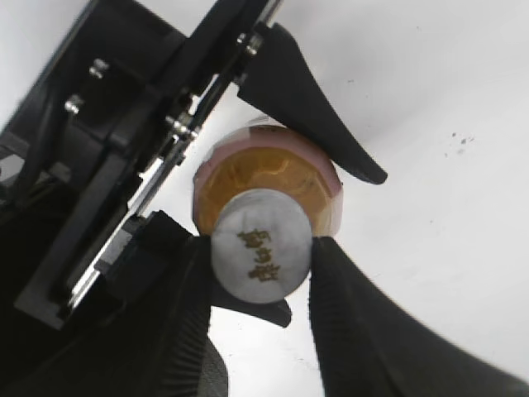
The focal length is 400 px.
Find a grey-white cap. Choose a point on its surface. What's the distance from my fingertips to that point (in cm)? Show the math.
Where the fingertips would meet: pixel (262, 268), depth ~ 12.1 cm
Grey-white cap: pixel (261, 237), depth ~ 11.0 cm
Forward = object depth - fingertip depth = 11.0 - 12.1 = -1.1 cm
Right of the fingertips ~ 0.0 cm
Down from the fingertips ~ -1.1 cm
Straight-line distance = sqrt(forward**2 + right**2 + down**2) = sqrt((-1.1)**2 + 0.0**2 + (-1.1)**2) = 1.6 cm
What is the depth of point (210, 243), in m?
0.113
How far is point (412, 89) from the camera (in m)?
0.315
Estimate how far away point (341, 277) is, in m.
0.092
